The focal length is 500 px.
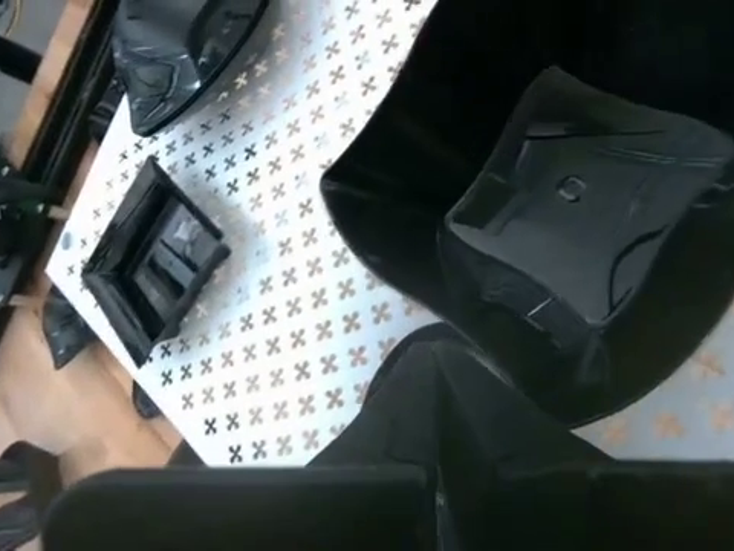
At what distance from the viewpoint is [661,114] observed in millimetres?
105

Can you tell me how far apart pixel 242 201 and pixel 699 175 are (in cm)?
14.9

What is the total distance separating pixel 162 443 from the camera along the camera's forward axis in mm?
399

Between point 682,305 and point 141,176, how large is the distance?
0.197m

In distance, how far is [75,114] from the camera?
52.6 cm

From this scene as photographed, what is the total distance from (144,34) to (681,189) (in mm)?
201

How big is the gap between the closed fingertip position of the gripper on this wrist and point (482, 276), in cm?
2.6

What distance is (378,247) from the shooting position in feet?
0.383

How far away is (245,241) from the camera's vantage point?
189 mm

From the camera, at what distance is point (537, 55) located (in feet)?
0.386

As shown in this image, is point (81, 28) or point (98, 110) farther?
point (81, 28)

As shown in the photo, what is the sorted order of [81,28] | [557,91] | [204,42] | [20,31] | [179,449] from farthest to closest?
[20,31] > [81,28] > [179,449] > [204,42] > [557,91]

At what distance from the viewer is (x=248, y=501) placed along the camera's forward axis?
35 mm

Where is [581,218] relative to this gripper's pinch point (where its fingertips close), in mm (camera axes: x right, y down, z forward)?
(34, -32, 3)

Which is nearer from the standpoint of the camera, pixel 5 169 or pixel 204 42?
pixel 204 42

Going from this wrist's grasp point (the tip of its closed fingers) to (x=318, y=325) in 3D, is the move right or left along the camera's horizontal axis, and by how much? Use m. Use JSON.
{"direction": "left", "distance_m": 0.031}

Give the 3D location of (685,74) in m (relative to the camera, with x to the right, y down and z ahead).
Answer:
(0.064, -0.040, 0.097)

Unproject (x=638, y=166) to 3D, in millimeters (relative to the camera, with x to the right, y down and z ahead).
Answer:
(60, -24, 107)

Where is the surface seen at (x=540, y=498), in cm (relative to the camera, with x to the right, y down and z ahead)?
(1.8, 2.3, 5.0)

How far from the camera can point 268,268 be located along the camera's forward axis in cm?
18.0

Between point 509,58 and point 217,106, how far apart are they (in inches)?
5.24

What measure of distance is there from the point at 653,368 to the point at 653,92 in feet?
0.194

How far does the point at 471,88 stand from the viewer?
12.0cm

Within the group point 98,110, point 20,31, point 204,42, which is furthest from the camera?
point 20,31

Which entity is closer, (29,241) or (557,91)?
(557,91)

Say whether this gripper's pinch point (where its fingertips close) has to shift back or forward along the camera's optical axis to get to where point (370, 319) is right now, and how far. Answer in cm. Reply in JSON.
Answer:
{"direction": "forward", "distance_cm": 4.6}
